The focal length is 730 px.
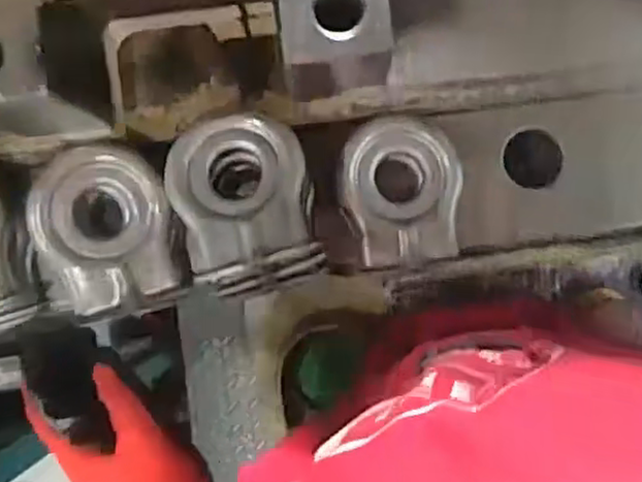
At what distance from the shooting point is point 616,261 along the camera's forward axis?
0.597 metres

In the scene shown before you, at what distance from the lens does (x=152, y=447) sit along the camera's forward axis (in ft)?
1.510

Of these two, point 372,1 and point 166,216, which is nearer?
point 372,1

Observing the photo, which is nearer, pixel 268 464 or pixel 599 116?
pixel 268 464

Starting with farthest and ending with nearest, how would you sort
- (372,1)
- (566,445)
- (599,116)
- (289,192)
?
(599,116) → (289,192) → (372,1) → (566,445)

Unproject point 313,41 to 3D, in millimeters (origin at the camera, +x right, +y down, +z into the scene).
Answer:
(-4, -103, 370)

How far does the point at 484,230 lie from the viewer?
0.606 m

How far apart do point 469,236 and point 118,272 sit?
0.285m

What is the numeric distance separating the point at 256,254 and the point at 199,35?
0.750 feet

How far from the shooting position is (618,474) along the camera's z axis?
0.252 metres

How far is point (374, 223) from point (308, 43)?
20.9 centimetres

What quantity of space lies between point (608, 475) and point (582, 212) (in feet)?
1.224

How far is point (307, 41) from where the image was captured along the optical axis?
370 mm

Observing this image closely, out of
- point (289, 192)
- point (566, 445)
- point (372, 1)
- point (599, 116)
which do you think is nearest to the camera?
point (566, 445)

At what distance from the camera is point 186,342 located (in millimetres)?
600

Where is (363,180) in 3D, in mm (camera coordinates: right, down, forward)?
(33, -47, 558)

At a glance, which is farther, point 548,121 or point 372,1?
point 548,121

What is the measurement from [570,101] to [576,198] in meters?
0.081

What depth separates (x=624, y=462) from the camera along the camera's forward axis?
10.08 inches

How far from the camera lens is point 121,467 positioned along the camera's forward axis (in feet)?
1.487

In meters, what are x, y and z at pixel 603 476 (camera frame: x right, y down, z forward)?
(0.099, 0.083, 0.254)

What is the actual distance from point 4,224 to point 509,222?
39.5 cm

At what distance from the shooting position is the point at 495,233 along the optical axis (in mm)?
600
